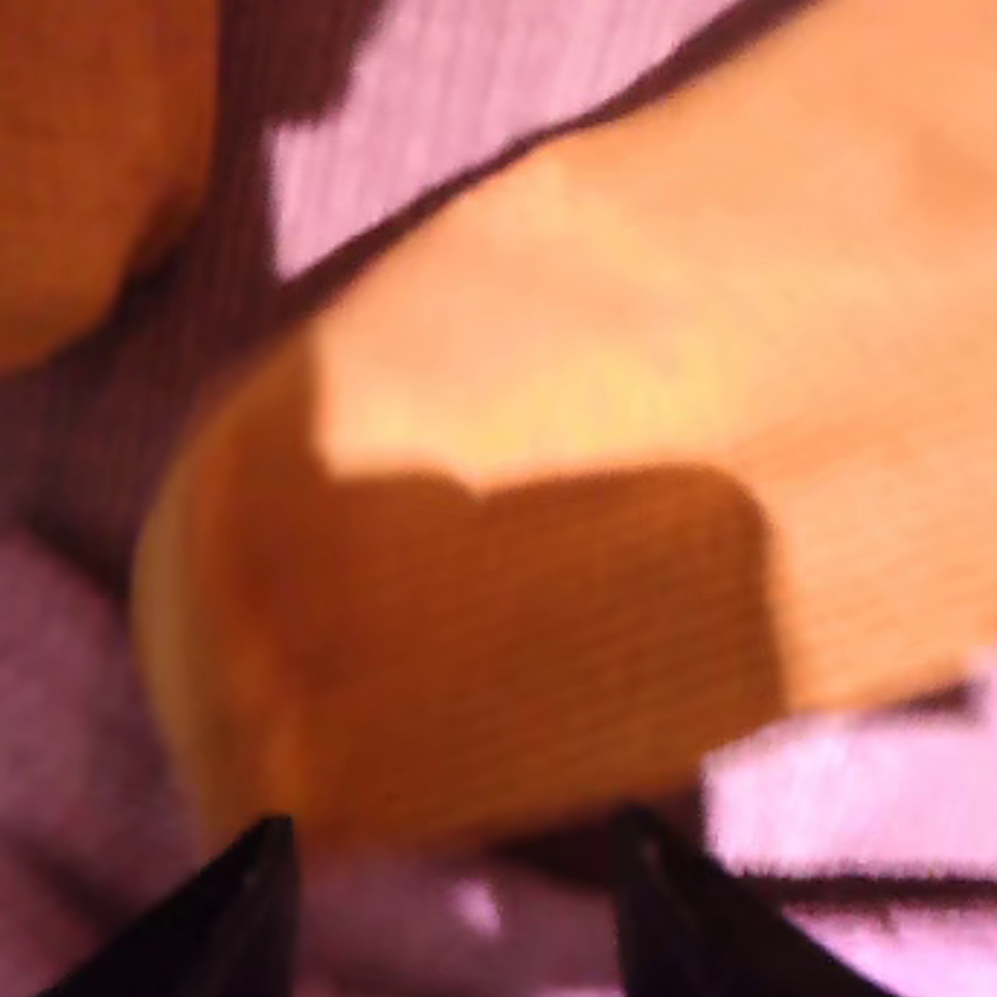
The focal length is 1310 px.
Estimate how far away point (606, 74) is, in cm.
17.8
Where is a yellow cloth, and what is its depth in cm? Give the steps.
Pixel: (856, 364)
Edge pixels: (661, 102), (847, 705)
Span in the image = √((847 − 661)² + (705 − 102)²) = 631 px
Actual span ≈ 8.0 cm
Distance from the camera = focal length × actual span ÷ span in the image = 1310 × 8.0 ÷ 631 = 16.6 cm
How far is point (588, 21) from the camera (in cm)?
17.8
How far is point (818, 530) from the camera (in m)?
0.169
